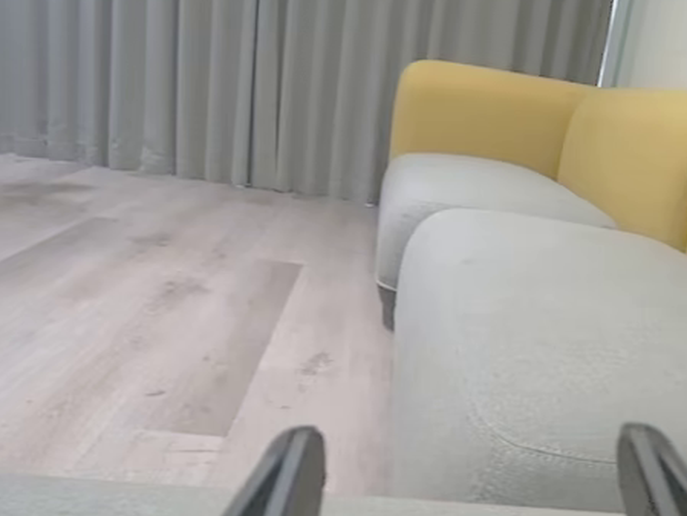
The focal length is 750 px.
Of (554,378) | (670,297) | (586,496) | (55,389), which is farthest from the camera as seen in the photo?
(55,389)

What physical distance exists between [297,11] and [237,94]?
44.8 cm

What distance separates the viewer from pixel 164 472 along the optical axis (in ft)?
3.589

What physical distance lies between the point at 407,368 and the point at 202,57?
9.669 ft

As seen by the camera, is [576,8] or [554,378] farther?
[576,8]

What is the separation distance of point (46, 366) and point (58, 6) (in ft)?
8.522

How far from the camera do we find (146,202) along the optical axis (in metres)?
3.005

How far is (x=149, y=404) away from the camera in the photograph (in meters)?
1.318

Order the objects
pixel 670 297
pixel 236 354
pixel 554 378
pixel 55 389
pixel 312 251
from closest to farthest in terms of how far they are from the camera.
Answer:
pixel 554 378 → pixel 670 297 → pixel 55 389 → pixel 236 354 → pixel 312 251

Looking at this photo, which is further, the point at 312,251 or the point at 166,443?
the point at 312,251

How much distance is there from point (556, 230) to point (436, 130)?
62.65 inches

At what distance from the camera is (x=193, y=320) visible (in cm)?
176.3

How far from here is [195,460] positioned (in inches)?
44.78

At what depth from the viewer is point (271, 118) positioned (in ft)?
12.052

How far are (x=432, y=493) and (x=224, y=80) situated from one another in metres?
3.246

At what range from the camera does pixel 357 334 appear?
5.885ft

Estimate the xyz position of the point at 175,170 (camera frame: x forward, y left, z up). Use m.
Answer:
(3.735, 0.760, 0.385)

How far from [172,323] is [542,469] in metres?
1.300

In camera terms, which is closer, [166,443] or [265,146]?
[166,443]

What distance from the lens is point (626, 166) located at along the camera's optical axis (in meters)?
1.990

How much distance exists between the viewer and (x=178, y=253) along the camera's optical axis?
7.652 feet

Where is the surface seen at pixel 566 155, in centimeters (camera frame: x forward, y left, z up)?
(264.0, -78.4, 36.3)

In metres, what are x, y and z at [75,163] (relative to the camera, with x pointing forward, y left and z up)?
(3.699, 1.185, 0.405)
